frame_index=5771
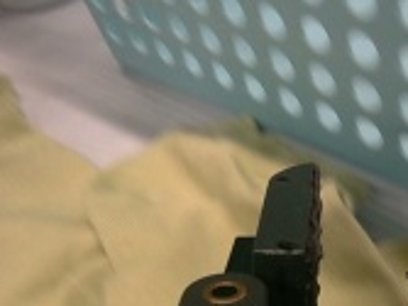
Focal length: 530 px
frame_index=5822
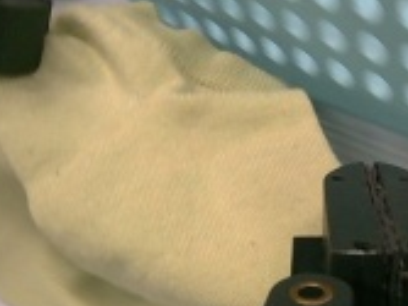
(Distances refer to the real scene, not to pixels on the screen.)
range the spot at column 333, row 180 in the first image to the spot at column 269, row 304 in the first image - 0.107 m.
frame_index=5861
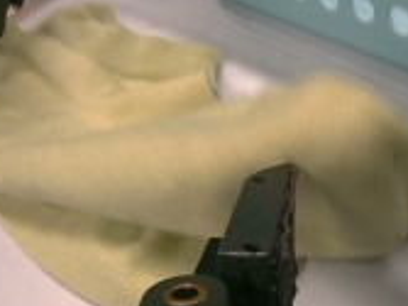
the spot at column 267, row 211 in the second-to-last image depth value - 0.110 m.
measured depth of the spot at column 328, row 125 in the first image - 0.165 m.
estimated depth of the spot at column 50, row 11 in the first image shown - 0.299 m.
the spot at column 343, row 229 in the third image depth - 0.116 m.
